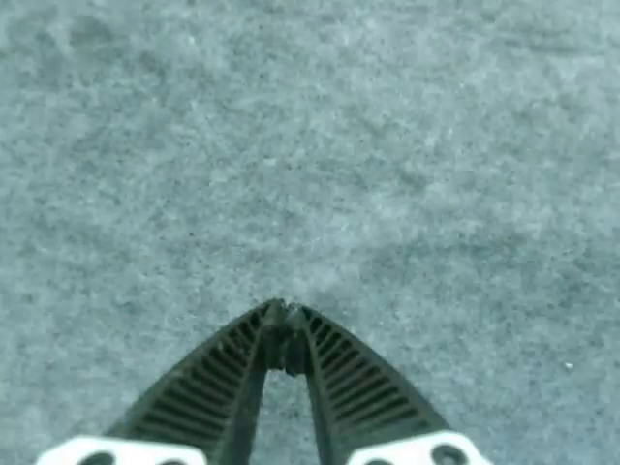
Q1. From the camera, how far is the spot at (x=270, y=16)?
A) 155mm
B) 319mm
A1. A)

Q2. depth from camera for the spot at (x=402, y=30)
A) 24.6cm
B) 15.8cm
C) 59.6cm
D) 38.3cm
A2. B)

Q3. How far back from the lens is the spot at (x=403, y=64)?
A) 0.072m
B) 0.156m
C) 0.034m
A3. B)

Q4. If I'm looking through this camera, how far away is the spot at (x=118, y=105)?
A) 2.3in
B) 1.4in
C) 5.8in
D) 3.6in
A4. C)

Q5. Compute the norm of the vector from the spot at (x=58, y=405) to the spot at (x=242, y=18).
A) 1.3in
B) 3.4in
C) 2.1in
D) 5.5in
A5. D)

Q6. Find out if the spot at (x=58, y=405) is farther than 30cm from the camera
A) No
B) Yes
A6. A)

